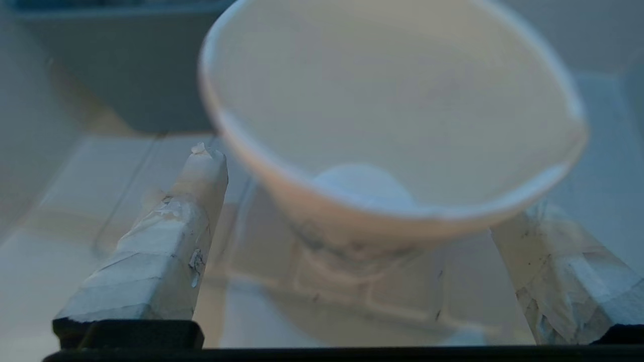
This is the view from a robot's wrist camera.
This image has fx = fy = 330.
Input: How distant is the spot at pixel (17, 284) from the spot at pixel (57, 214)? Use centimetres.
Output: 4.5 cm
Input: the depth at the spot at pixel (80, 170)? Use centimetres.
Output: 23.2 cm
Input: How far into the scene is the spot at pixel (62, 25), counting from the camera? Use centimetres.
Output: 16.3 cm
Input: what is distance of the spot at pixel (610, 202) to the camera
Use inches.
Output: 8.1 in
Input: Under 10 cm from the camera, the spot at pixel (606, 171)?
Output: no
